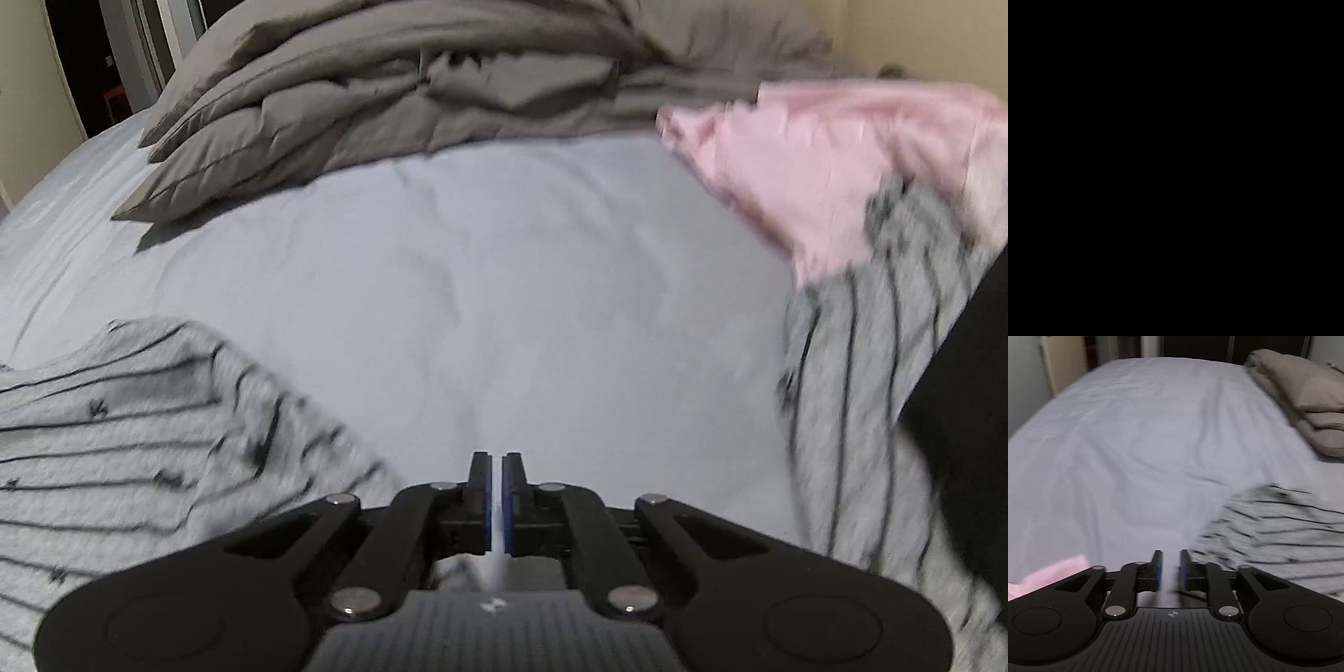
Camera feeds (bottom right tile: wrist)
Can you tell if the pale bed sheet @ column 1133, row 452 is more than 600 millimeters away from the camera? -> no
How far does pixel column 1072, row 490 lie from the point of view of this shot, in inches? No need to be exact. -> 10 inches
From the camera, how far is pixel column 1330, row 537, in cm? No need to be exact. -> 22 centimeters
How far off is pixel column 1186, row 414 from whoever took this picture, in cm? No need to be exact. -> 41 centimeters
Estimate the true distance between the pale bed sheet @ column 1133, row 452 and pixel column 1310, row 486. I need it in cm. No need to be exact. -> 33 centimeters
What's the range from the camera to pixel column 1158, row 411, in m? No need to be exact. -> 0.41 meters
